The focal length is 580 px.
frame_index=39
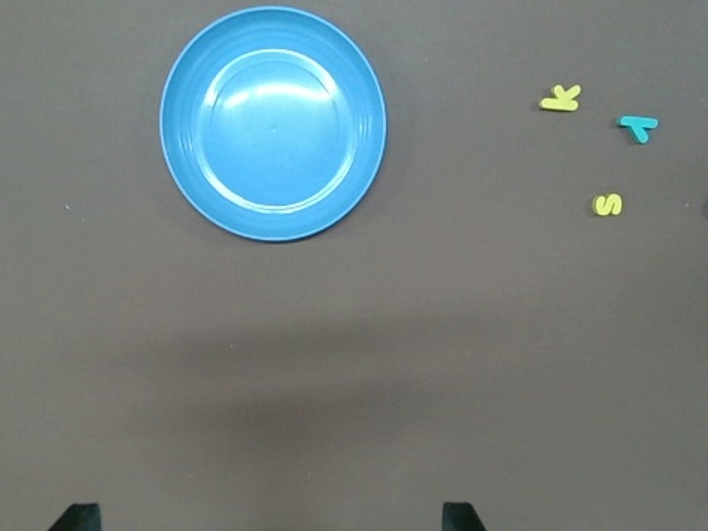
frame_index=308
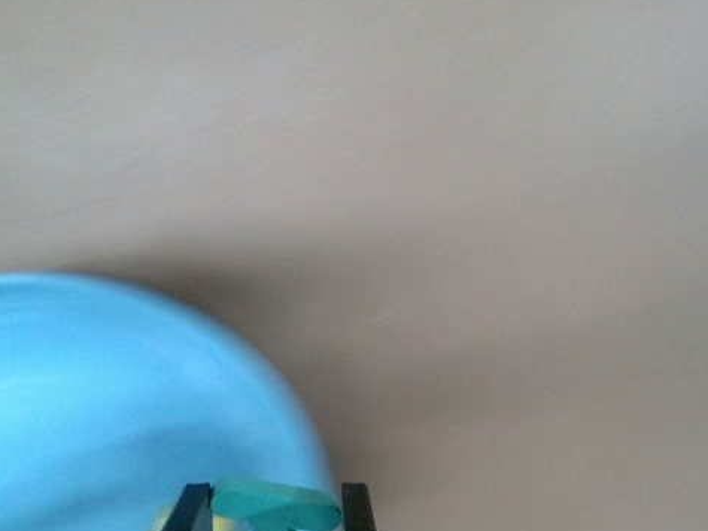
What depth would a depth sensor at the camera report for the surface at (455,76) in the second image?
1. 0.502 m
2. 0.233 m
2. 0.233 m
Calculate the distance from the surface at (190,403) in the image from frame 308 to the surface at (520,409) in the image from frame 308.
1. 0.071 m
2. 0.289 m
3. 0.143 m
3. 0.143 m
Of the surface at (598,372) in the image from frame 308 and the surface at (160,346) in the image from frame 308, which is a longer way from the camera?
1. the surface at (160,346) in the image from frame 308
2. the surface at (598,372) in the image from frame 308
2. the surface at (598,372) in the image from frame 308
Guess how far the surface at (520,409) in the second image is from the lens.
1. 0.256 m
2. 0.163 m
1. 0.256 m
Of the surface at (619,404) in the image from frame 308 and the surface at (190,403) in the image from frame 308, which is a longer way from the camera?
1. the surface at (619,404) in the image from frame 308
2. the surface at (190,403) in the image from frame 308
1. the surface at (619,404) in the image from frame 308
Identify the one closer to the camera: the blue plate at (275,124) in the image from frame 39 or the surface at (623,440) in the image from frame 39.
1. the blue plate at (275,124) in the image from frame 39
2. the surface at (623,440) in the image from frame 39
1. the blue plate at (275,124) in the image from frame 39
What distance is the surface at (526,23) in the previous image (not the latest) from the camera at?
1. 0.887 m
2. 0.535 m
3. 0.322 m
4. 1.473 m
2. 0.535 m
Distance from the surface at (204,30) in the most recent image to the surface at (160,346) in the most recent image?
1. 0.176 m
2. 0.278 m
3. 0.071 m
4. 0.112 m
4. 0.112 m
